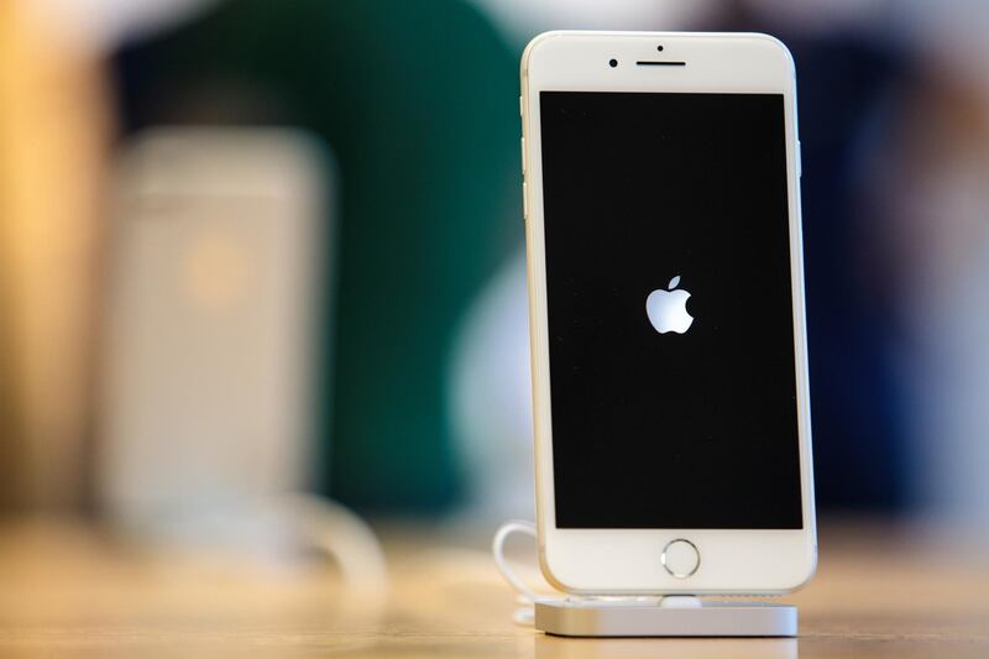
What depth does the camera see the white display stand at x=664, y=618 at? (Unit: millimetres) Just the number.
530
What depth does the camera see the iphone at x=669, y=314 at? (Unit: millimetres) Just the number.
561
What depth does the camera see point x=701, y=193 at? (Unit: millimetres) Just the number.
571
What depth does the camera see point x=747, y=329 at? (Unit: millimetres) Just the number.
564
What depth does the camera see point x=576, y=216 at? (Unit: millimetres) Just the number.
569
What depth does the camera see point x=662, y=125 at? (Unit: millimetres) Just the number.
580
